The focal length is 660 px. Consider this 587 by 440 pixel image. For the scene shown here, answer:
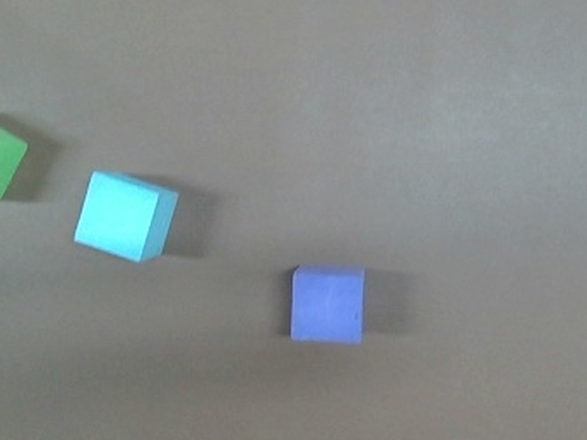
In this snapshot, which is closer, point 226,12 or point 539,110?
point 539,110

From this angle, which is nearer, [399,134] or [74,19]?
[399,134]

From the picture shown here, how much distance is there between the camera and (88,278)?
2.162 feet

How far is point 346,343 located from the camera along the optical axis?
624 mm

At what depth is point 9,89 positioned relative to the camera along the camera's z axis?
66.1 cm

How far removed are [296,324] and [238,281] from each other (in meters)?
0.09

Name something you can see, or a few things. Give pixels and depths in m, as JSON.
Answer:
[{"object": "purple block", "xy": [329, 302], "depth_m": 0.565}]

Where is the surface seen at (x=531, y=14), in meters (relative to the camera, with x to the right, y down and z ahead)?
(0.216, -0.187, 0.584)

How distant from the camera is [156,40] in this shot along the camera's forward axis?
638 millimetres

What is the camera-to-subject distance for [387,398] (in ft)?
2.04

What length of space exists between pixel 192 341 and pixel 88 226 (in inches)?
5.71

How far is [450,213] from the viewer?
603 mm

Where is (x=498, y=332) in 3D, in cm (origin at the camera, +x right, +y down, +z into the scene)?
(19.3, 10.7, 60.2)

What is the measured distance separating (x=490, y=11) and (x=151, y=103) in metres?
0.32

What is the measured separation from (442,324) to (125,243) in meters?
0.29

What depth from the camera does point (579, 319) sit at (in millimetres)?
589

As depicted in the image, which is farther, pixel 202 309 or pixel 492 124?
pixel 202 309

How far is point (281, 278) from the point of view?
2.070 ft
